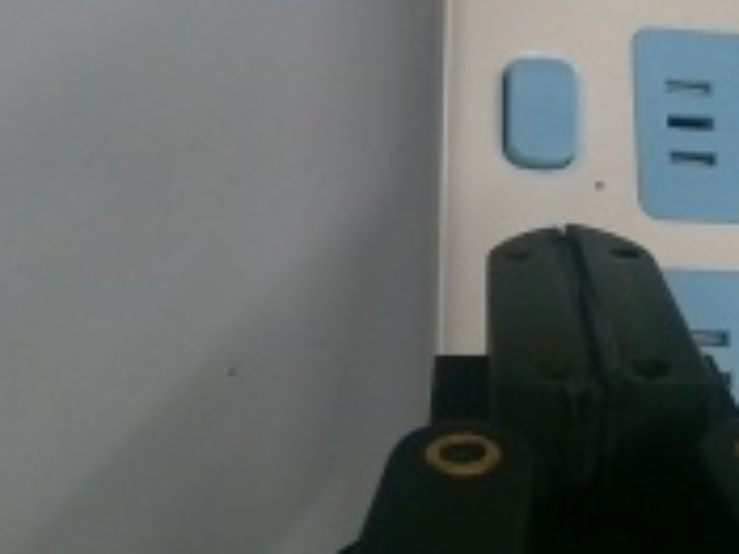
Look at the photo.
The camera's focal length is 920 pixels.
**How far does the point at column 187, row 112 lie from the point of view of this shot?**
17.7 centimetres

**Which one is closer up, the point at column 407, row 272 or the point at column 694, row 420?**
the point at column 694, row 420

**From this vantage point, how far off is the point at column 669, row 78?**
14.9 centimetres

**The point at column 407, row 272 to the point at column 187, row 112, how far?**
5.2 centimetres

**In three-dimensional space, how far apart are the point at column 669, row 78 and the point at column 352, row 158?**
6.0 centimetres

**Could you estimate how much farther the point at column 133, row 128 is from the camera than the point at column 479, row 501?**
11.3 centimetres

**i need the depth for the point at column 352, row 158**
17.5 centimetres

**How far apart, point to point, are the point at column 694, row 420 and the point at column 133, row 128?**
13.1 centimetres

